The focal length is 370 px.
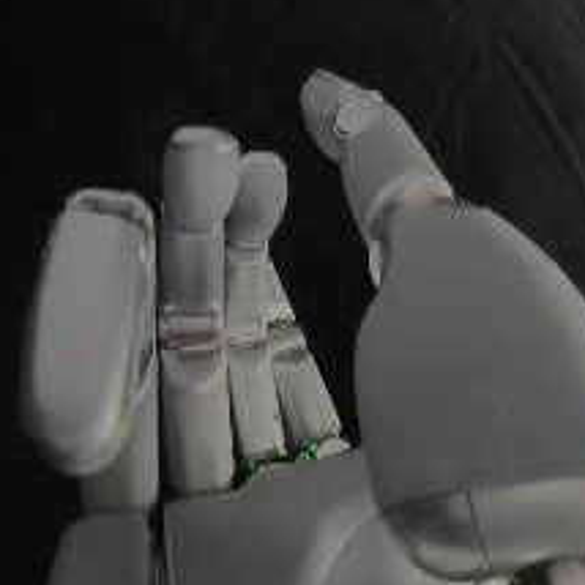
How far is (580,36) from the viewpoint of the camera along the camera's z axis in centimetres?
95.0

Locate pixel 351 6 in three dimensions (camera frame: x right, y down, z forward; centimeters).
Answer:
(10.2, -43.5, 60.5)

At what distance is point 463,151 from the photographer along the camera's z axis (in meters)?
0.704

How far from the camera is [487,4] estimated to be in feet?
2.487

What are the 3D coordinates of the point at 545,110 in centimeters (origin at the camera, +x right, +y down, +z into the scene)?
(71.9, -40.9, 82.8)

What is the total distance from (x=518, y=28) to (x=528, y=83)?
0.470 ft

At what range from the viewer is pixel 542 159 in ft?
2.660

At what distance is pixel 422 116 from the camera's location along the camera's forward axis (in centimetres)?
66.6

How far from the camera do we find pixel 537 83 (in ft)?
2.696

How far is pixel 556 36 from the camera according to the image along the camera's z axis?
88.2 centimetres

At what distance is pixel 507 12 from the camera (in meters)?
0.789

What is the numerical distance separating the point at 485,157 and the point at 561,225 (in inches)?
13.36

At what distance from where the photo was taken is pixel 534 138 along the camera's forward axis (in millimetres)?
802

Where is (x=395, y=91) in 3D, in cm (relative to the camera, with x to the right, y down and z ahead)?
(19.3, -30.9, 63.9)
